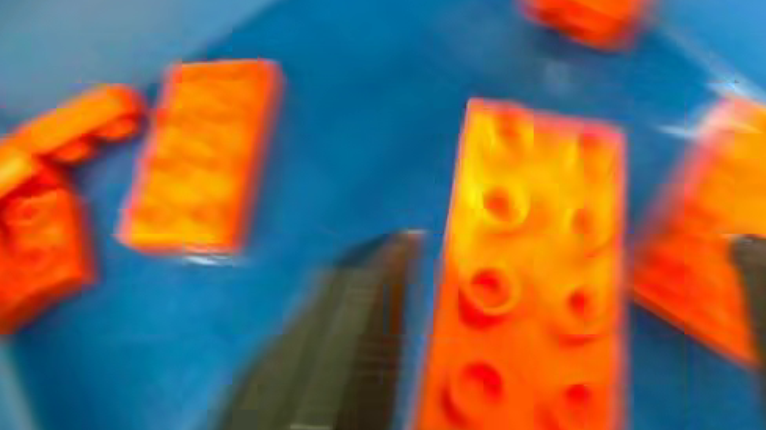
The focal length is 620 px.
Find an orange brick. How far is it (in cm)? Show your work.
Position in the image: (523, 380)
Edges: (440, 271), (622, 303)
Size in the image = √((622 - 440)² + (303 - 271)²) = 185 px
True size ≈ 3.2 cm
Depth = focal length · true size / size in the image = 620 · 3.2 / 185 = 10.7 cm
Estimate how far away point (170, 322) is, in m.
0.162
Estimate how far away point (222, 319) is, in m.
0.161
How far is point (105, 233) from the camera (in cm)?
17.2
